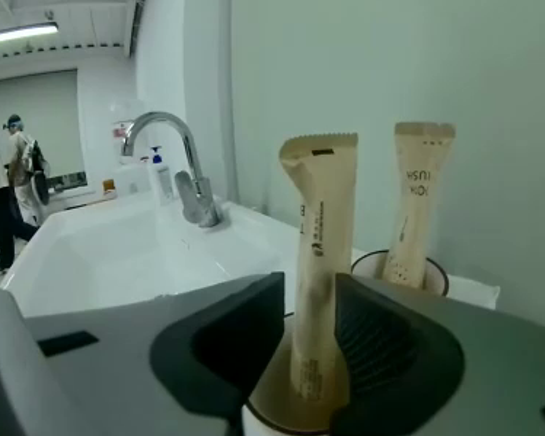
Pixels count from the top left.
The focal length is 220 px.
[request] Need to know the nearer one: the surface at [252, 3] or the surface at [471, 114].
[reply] The surface at [471, 114]
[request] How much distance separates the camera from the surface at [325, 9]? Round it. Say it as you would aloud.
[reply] Thirty-one centimetres
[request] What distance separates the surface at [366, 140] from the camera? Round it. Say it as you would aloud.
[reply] Thirty-five centimetres
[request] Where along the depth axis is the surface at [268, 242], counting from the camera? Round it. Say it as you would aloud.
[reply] Thirty-nine centimetres
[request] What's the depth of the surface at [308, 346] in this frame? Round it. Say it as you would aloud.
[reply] Twelve centimetres
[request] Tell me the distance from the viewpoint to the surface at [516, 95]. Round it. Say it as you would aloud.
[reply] Fourteen centimetres
